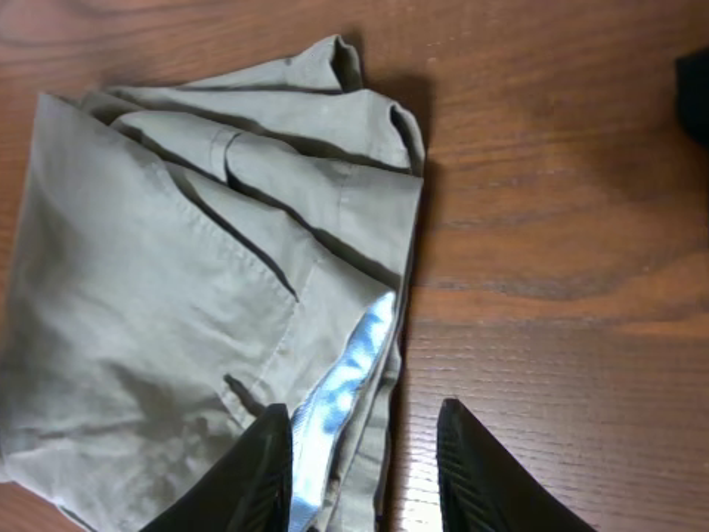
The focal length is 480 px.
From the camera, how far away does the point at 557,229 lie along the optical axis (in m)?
0.21

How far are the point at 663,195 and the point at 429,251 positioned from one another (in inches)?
4.06

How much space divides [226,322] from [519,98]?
0.19 m

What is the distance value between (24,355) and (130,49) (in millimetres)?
240

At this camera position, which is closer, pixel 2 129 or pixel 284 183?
pixel 284 183

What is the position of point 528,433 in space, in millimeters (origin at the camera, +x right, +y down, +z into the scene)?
(78, 76, 214)

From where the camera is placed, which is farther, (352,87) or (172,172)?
(172,172)

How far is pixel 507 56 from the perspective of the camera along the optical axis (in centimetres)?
22.6

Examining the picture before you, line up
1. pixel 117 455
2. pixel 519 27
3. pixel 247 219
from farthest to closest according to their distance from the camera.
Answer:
pixel 117 455 → pixel 247 219 → pixel 519 27

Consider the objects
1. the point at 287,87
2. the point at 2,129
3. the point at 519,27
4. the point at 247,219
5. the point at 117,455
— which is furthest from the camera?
the point at 2,129

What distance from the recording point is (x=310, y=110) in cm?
26.1

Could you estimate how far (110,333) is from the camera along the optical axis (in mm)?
327

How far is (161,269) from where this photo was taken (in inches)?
11.72

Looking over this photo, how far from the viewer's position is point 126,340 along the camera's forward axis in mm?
320

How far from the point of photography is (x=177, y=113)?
0.960 feet

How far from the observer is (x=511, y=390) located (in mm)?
218

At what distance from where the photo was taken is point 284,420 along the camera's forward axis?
0.09 metres

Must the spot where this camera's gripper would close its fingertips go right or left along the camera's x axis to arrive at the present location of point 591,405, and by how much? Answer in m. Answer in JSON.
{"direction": "right", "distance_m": 0.101}

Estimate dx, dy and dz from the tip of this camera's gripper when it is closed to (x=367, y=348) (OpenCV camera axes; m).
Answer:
(0.005, 0.003, 0.125)

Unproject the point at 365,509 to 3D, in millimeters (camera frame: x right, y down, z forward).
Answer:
(6, 120, 237)

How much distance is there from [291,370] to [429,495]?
0.301 ft

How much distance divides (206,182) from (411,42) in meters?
0.14

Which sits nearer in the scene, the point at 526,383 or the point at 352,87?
the point at 526,383

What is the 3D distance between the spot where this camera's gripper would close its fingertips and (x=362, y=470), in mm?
164

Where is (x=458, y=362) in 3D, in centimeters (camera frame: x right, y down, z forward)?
(5.0, 4.6, 23.0)

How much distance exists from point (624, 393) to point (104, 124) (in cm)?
33.4

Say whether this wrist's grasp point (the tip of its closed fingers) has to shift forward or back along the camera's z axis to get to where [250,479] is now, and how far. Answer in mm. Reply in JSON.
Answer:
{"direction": "back", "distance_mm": 27}
